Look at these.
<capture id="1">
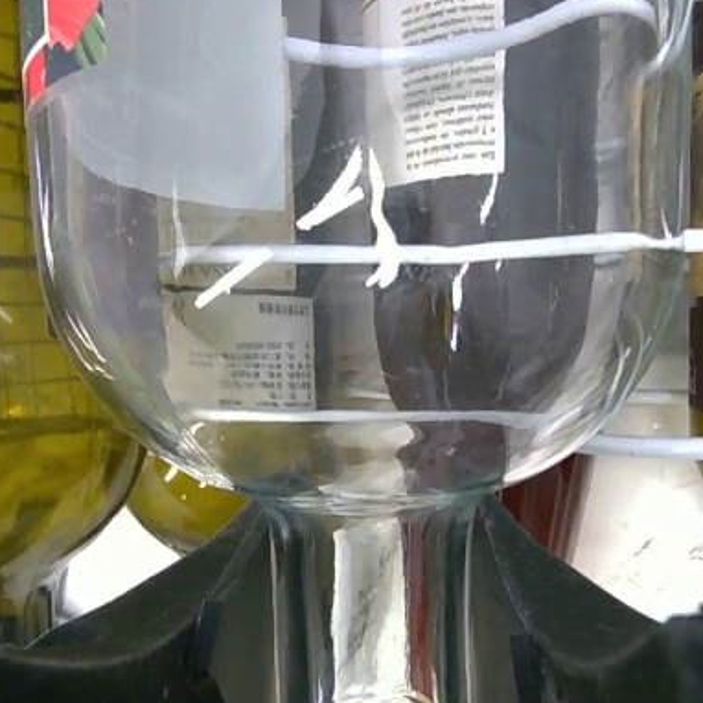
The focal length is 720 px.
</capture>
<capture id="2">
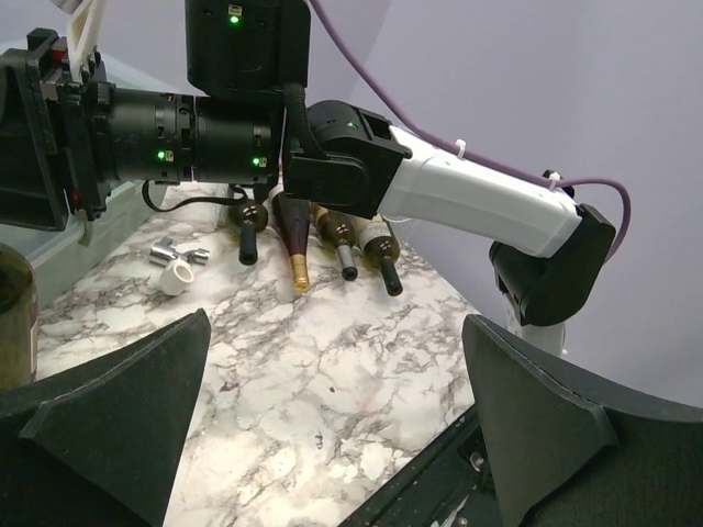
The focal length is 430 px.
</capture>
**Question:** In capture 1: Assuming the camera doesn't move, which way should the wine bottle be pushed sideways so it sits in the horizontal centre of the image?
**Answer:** Right.

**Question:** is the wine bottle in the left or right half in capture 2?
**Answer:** Left.

